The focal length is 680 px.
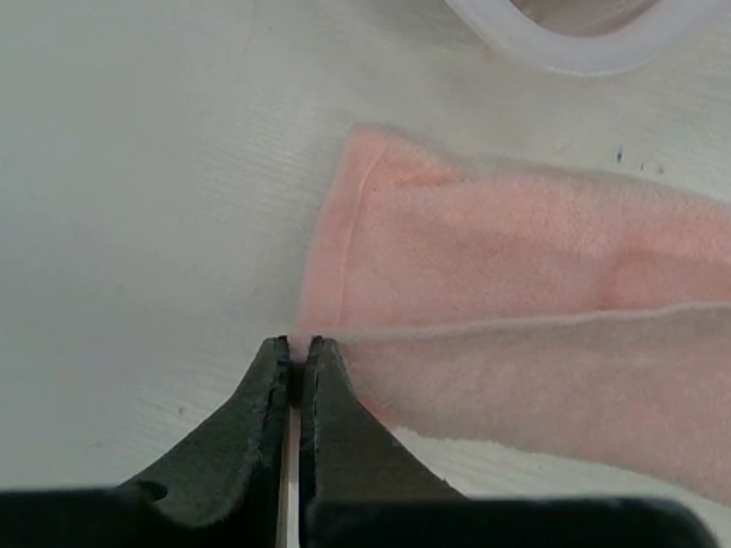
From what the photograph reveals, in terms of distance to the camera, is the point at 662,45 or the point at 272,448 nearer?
the point at 272,448

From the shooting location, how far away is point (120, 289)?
1.000 ft

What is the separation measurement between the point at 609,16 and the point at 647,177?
0.072 metres

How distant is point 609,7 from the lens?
0.954 ft

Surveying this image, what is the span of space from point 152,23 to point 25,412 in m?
0.190

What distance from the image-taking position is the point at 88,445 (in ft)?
1.000

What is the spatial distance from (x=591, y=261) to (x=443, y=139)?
8.3cm

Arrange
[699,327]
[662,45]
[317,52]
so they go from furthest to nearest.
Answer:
[317,52] → [699,327] → [662,45]

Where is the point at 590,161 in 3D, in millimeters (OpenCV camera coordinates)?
(97, -49, 292)

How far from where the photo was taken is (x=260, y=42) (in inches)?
11.91

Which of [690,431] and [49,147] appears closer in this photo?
[690,431]

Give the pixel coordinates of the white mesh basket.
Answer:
[609, 50]

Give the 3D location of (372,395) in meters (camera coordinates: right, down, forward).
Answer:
(0.003, 0.050, 0.286)

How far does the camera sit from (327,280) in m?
0.284

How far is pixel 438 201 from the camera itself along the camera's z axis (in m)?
0.269

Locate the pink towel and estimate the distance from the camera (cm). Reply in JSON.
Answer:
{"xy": [591, 318], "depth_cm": 26.4}

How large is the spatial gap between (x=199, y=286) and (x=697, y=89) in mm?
234

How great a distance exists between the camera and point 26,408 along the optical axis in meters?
0.307

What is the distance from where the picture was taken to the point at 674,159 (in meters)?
0.289
